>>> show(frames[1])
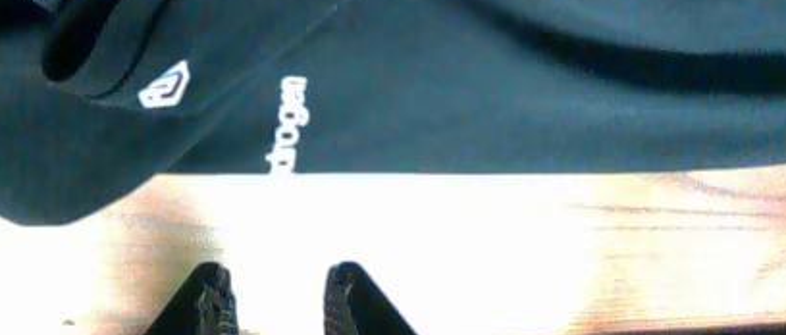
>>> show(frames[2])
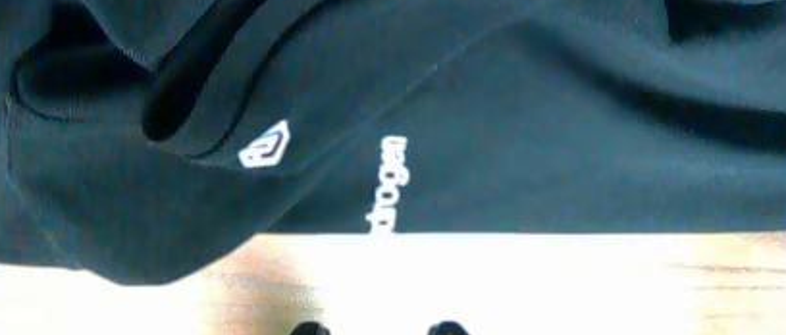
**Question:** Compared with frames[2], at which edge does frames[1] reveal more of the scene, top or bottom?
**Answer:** Bottom.

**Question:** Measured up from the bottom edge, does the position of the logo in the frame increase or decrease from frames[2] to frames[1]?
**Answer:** Increase.

